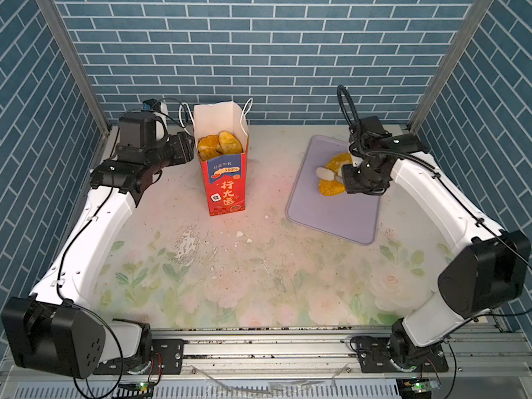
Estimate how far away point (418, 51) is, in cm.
104.1
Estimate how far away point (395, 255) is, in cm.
91.7
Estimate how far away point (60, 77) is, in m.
1.00
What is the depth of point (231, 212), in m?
0.99
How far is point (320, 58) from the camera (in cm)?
105.9
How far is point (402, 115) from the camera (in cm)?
125.6
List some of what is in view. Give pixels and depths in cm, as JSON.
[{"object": "red white paper bag", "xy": [220, 131], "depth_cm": 102.5}, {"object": "long yellow bread stick", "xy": [227, 143], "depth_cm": 98.7}, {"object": "braided wreath bread", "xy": [207, 150], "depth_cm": 96.5}]
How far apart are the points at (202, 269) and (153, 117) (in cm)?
48.7
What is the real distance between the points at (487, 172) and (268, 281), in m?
0.68
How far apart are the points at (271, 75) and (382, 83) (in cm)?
39.0
